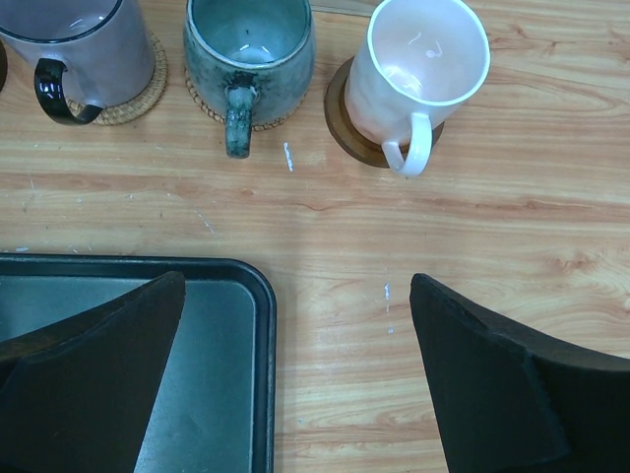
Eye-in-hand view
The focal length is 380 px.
How far from the camera would you say the surface at column 282, row 297 is? Roughly is fine. Answer: 31 centimeters
Which sits further from the lens, the surface at column 449, row 313 or the surface at column 588, row 224? Answer: The surface at column 588, row 224
So how far away from us is the surface at column 498, row 263 in this picture? Roughly is fine. Answer: 34 centimeters
Can you tell how far the surface at column 465, row 223 is from the camera? Roughly is fine. Answer: 34 centimeters
Could you estimate how far the surface at column 175, row 101 is from the camera? Roughly is fine. Answer: 32 centimeters
How far is the surface at column 498, row 263 to the surface at column 224, row 209? Roughly is fine. Answer: 25 centimeters
